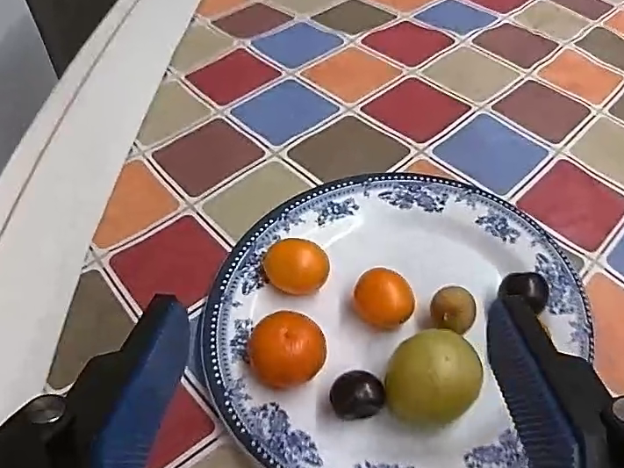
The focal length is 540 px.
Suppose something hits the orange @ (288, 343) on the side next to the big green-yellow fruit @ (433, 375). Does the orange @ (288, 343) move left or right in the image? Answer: Left
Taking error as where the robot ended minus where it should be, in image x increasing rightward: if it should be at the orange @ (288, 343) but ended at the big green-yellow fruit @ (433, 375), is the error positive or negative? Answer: Positive
